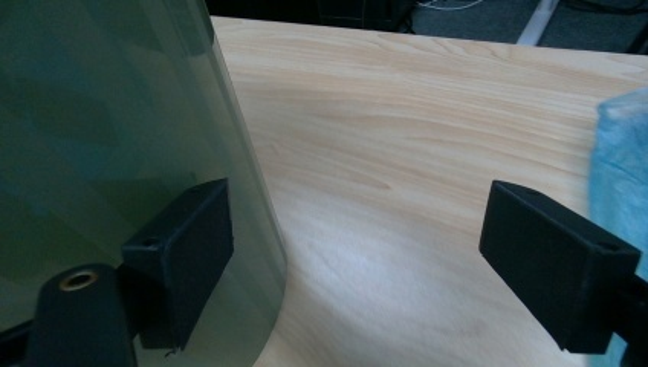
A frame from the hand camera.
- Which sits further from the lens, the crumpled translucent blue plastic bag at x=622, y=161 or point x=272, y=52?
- I think point x=272, y=52.
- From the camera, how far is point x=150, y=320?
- Looks like 6.4 centimetres.
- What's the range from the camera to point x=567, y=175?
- About 19.6 centimetres.
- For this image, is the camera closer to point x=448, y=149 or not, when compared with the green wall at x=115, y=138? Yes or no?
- No.
